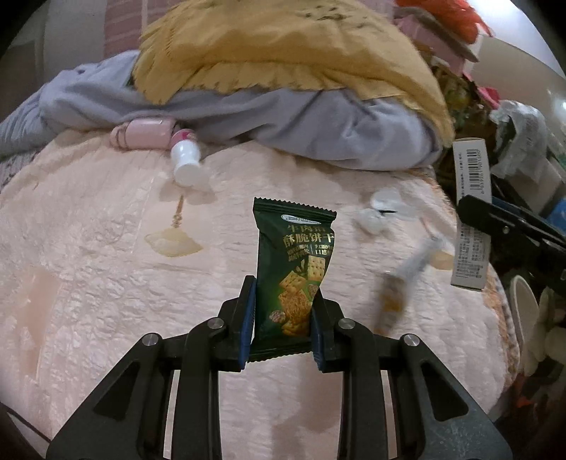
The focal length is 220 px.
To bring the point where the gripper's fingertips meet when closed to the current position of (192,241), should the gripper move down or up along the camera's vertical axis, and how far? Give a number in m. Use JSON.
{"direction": "up", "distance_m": 0.022}

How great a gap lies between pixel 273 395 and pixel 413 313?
0.180 metres

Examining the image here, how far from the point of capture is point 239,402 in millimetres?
140

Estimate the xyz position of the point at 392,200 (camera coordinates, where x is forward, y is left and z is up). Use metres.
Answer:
(0.310, -0.177, 0.048)

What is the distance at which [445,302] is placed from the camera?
0.217m

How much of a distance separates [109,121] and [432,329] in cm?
65.2

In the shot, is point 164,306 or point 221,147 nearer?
point 164,306

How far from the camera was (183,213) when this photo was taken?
0.891ft

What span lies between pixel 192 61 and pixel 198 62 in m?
0.012

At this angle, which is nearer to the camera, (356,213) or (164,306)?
(164,306)

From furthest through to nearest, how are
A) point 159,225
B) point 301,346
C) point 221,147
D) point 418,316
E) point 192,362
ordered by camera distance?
point 221,147, point 159,225, point 418,316, point 301,346, point 192,362

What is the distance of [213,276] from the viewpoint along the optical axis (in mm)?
223

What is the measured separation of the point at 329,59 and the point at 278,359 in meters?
0.411

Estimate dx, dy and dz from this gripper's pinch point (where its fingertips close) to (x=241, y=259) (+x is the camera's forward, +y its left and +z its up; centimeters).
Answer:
(11.2, 4.3, 0.3)

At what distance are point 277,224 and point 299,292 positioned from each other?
4.1cm

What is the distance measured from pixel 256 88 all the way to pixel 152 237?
26.9 cm

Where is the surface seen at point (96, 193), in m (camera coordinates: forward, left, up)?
(0.249, 0.289, 0.060)

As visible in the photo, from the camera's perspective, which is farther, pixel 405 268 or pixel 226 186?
pixel 226 186

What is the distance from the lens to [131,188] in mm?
269

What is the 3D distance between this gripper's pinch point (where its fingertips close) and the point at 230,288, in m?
0.103

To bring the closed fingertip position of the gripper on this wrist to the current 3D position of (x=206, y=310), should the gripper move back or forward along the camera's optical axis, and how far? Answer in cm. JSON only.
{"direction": "forward", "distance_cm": 6.6}

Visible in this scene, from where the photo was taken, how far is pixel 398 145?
288 millimetres

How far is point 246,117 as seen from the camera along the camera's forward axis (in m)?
0.317

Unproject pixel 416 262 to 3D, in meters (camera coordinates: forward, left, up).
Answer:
(0.261, -0.192, -0.043)

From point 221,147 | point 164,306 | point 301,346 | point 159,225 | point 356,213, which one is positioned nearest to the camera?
point 301,346

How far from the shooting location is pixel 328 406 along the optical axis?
0.471ft

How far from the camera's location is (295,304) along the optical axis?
0.096 meters
